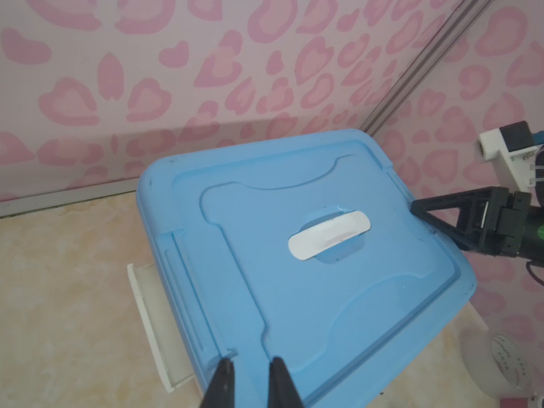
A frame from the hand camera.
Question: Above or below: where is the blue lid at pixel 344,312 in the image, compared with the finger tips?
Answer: In the image, the blue lid at pixel 344,312 is above the finger tips.

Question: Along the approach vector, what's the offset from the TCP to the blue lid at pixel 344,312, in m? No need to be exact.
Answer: Moving straight along its axis, the tool tip reaches the level of the blue lid at pixel 344,312 after 0.12 m.

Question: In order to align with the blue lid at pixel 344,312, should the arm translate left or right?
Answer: To center on the blue lid at pixel 344,312, the arm must translate right.

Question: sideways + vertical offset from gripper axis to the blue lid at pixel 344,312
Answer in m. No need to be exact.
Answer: In the end effector's frame, pointing the fingers straight at the blue lid at pixel 344,312 calls for a shift of 0.08 m to the right and 0.09 m down.

